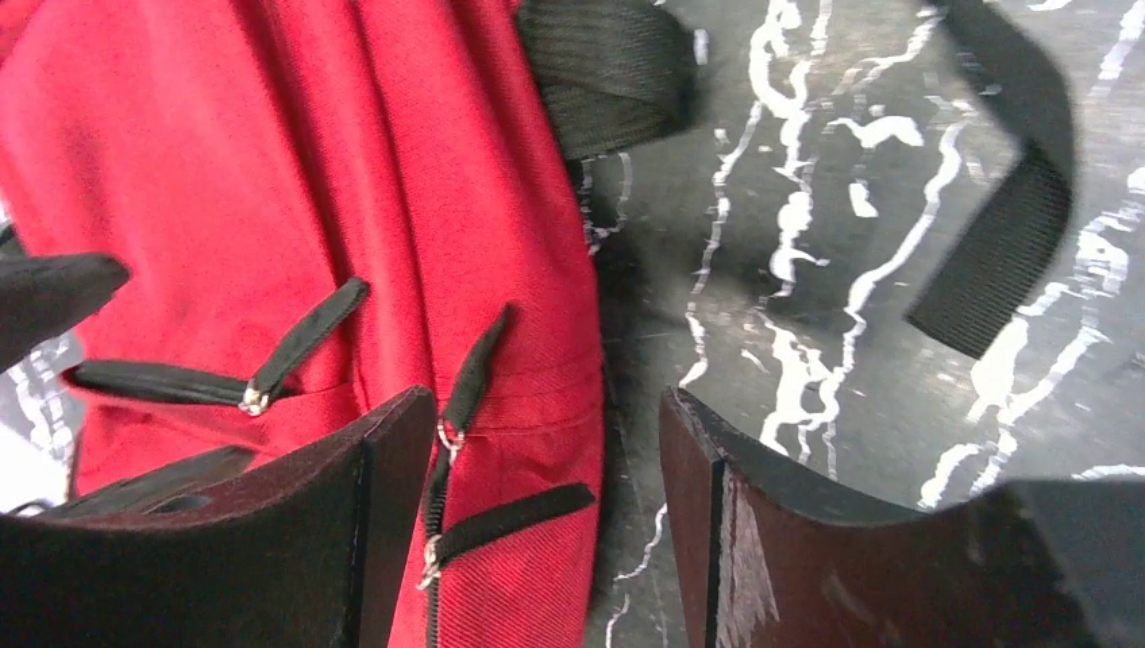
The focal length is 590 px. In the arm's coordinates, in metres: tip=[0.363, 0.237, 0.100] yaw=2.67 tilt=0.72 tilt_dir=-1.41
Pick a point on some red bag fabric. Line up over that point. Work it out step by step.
Red bag fabric: pixel (272, 147)
Where the gripper would land: (652, 315)
Offset right in the image ~ -0.089 m
Offset up in the image ~ 0.061 m
Image right, in the arm's axes = (cos(yaw), sin(yaw)) = (cos(2.67), sin(2.67)) = (-0.891, 0.454)
Image up, in the arm's axes = (-sin(yaw), cos(yaw)) = (-0.454, -0.891)
Move = offset right * image right + offset up * image up = -0.089 * (-0.891, 0.454) + 0.061 * (-0.454, -0.891) = (0.052, -0.095) m
Target = tip + move = (0.363, 0.237) + (0.052, -0.095) = (0.415, 0.142) m
Length of the move = sqrt(0.052**2 + (-0.095)**2) = 0.108 m
Lined up before the move (within 0.02 m)? 0.108 >= 0.02, so no
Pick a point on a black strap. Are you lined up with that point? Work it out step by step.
Black strap: pixel (606, 46)
Where the gripper would land: (652, 315)
Offset right in the image ~ -0.001 m
Offset up in the image ~ 0.087 m
Image right, in the arm's axes = (cos(yaw), sin(yaw)) = (cos(2.67), sin(2.67)) = (-0.891, 0.454)
Image up, in the arm's axes = (-sin(yaw), cos(yaw)) = (-0.454, -0.891)
Move = offset right * image right + offset up * image up = -0.001 * (-0.891, 0.454) + 0.087 * (-0.454, -0.891) = (-0.039, -0.078) m
Target = tip + move = (0.363, 0.237) + (-0.039, -0.078) = (0.324, 0.159) m
Length of the move = sqrt((-0.039)**2 + (-0.078)**2) = 0.087 m
Lined up (within 0.02 m)? 0.087 >= 0.02, so no
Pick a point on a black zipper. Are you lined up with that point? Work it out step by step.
Black zipper: pixel (145, 381)
Where the gripper would land: (652, 315)
Offset right in the image ~ -0.173 m
Offset up in the image ~ -0.026 m
Image right, in the arm's axes = (cos(yaw), sin(yaw)) = (cos(2.67), sin(2.67)) = (-0.891, 0.454)
Image up, in the arm's axes = (-sin(yaw), cos(yaw)) = (-0.454, -0.891)
Move = offset right * image right + offset up * image up = -0.173 * (-0.891, 0.454) + (-0.026) * (-0.454, -0.891) = (0.166, -0.055) m
Target = tip + move = (0.363, 0.237) + (0.166, -0.055) = (0.529, 0.182) m
Length of the move = sqrt(0.166**2 + (-0.055)**2) = 0.175 m
Lined up (within 0.02 m)? 0.175 >= 0.02, so no
